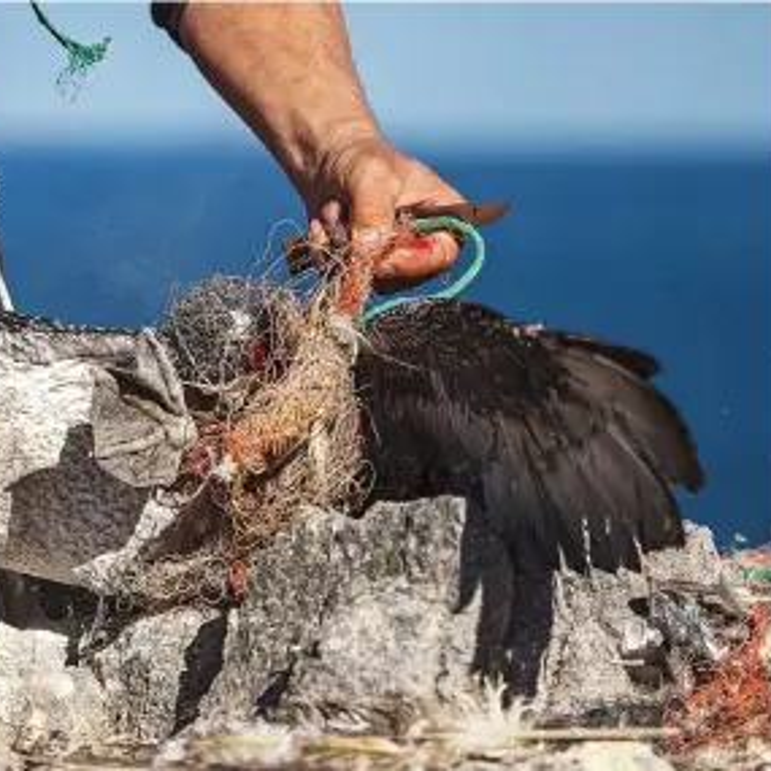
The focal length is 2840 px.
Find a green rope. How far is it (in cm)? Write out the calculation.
Location: (458, 282)
Edges: (361, 323), (474, 228)
Apparent span = √((474 - 361)² + (323 - 228)²) = 148 px
True span ≈ 10.0 cm
Distance from the camera = focal length · true span / apparent span = 2840 · 10.0 / 148 = 191.9 cm
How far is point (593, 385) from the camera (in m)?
1.73
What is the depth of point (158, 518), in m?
1.92
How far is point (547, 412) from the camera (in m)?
1.76
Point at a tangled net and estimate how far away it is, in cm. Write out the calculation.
Location: (252, 428)
Edges: (206, 599), (290, 288)
Apparent span = √((290 - 206)² + (599 - 288)²) = 322 px
True span ≈ 21.4 cm
Distance from the camera = focal length · true span / apparent span = 2840 · 21.4 / 322 = 188.7 cm
